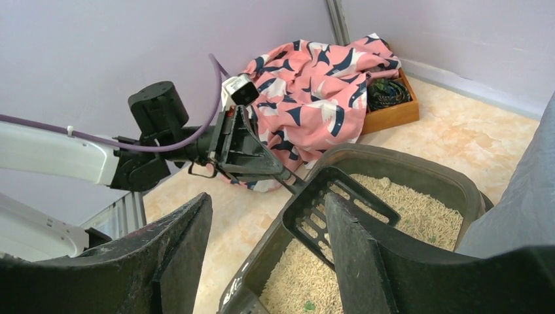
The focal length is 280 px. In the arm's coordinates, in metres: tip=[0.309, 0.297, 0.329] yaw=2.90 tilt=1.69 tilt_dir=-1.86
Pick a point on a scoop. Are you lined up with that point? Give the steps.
Scoop: pixel (307, 199)
Spot straight below the gripper: below the picture
Gap right in the picture: about -0.016 m
Gap up in the picture: about 0.133 m
Picture right, in the arm's axes = (cos(yaw), sin(yaw)) = (cos(2.90), sin(2.90)) = (-0.971, 0.239)
Picture up, in the arm's axes = (-sin(yaw), cos(yaw)) = (-0.239, -0.971)
Move = gap right * picture right + gap up * picture up = -0.016 * (-0.971, 0.239) + 0.133 * (-0.239, -0.971) = (-0.016, -0.133) m
New position = tip + move = (0.309, 0.297) + (-0.016, -0.133) = (0.293, 0.164) m
Distance to move = sqrt((-0.016)^2 + (-0.133)^2) = 0.134 m
Lined up (within 0.02 m)? 0.134 >= 0.02, so no
